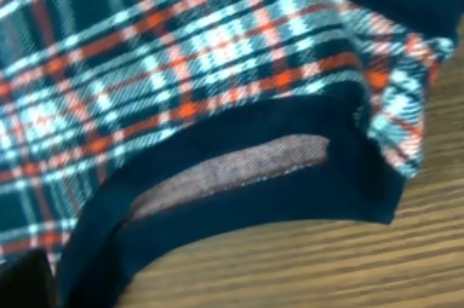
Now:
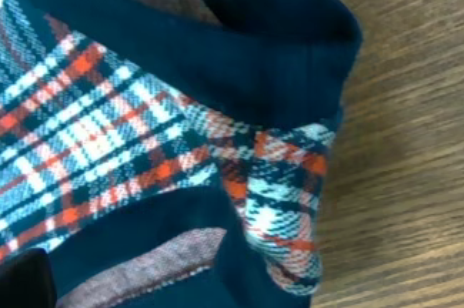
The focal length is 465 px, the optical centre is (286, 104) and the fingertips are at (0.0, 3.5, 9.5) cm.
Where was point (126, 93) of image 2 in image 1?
[272, 6]
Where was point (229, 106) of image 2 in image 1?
[391, 11]
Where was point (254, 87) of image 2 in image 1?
[413, 2]
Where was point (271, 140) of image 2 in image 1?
[419, 41]
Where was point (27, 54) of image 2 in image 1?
out of view
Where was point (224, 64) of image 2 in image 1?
out of view
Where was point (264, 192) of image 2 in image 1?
[403, 82]
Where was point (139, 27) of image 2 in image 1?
out of view
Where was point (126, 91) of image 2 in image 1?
[272, 5]
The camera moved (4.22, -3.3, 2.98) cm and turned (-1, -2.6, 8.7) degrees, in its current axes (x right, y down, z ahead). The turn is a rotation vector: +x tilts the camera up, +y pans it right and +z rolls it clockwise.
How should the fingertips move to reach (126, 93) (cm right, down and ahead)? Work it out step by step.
In image 1: (272, 6)
Lens distortion: small
Without the rotation = (272, 6) rotated by (1, 2.6, -8.7) degrees = (278, -1)
Shift in x = 278 - 126 = 152 px
Pixels from centre = 278 - 286 = -8 px
Depth = (focal length × move right - pixels from centre × move ahead) / shift = (465 × 4.22 - (-8) × 2.98) / 152 = (1962.3 - (-23.84)) / 152 = 1986.14 / 152 = 13.1 cm
Right of the camera = (x - centre x) × depth / focal length = (126 - 286) × 13.1 / 465 = -4.5 cm
Down from the camera = (y - centre y) × depth / focal length = (93 - 104) × 13.1 / 465 = -0.3 cm
Offset = (right, down, depth) - fingertips = (-4.5, -0.3, 13.1) - (0.0, 3.5, 9.5) = (-4.5, -3.8, 3.6) cm
Between the fingers? no
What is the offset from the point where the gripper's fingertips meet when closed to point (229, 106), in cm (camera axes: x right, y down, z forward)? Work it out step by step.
In image 1: (391, 11)
Lens distortion: small
Without the rotation = (391, 11) rotated by (1, 2.6, -8.7) degrees = (398, -15)
Shift in x = 398 - 229 = 169 px
Pixels from centre = 398 - 286 = 112 px
Depth = (focal length × move right - pixels from centre × move ahead) / shift = (465 × 4.22 - 112 × 2.98) / 169 = (1962.3 - 333.76) / 169 = 1628.54 / 169 = 9.6 cm
Right of the camera = (x - centre x) × depth / focal length = (229 - 286) × 9.6 / 465 = -1.2 cm
Down from the camera = (y - centre y) × depth / focal length = (106 - 104) × 9.6 / 465 = 0.0 cm
Offset = (right, down, depth) - fingertips = (-1.2, 0.0, 9.6) - (0.0, 3.5, 9.5) = (-1.2, -3.5, 0.1) cm
Between the fingers? no
